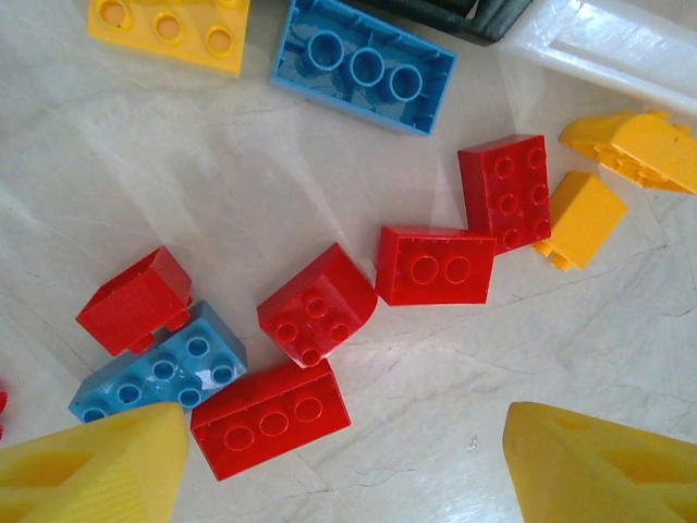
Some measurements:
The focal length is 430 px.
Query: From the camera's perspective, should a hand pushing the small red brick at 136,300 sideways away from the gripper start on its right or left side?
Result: right
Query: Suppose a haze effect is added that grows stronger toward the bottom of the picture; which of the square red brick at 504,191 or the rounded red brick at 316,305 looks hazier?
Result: the rounded red brick
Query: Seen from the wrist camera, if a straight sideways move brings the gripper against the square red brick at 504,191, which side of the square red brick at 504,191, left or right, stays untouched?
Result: right
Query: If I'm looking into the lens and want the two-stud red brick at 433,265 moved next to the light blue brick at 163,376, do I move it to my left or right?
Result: right
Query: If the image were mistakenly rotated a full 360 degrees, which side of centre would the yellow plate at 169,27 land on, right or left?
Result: left
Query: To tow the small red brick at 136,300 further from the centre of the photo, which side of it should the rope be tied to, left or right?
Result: left
